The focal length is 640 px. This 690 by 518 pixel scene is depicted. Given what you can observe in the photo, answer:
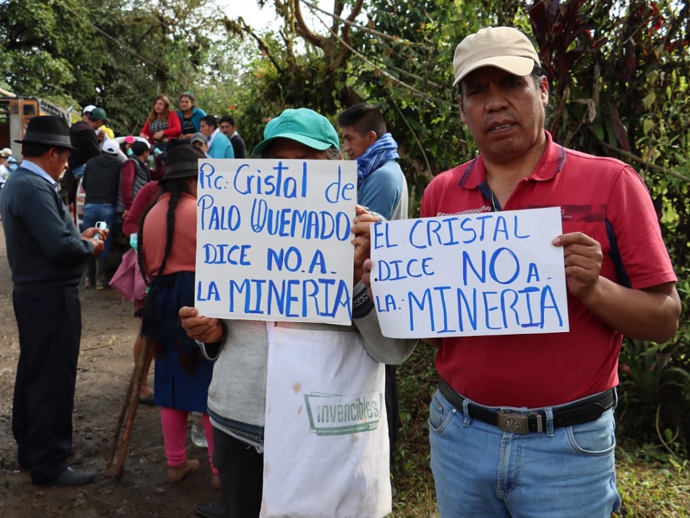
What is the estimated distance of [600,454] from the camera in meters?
1.62

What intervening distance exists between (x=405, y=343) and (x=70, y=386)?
285cm

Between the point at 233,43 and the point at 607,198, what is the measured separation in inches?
763

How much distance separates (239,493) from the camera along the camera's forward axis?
7.05 feet

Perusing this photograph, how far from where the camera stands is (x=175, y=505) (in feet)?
12.5

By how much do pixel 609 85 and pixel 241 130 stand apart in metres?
5.99

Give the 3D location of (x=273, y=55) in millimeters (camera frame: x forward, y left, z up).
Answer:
(6641, 736, 2107)

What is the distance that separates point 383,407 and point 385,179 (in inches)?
71.4

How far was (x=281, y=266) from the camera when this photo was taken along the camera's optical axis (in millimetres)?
2031

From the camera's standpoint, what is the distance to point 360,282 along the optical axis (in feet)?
6.75

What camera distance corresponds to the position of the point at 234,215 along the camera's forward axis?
2068 mm

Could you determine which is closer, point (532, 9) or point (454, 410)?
point (454, 410)

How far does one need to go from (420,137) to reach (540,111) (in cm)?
366

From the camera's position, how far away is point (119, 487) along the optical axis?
4.00m

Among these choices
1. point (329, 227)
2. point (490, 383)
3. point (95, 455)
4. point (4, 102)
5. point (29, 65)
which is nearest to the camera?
point (490, 383)

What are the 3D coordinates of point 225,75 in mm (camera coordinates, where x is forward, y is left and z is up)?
(24844, 4640, 7134)

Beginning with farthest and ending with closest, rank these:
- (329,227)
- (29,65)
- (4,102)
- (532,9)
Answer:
(29,65) → (4,102) → (532,9) → (329,227)

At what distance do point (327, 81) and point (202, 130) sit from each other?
3.12m

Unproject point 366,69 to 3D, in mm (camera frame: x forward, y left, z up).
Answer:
(5715, -193, 1695)

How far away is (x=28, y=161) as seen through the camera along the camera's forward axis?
3889mm

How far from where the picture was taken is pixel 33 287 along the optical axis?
386cm

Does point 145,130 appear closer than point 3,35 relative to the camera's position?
Yes

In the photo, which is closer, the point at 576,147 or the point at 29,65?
the point at 576,147
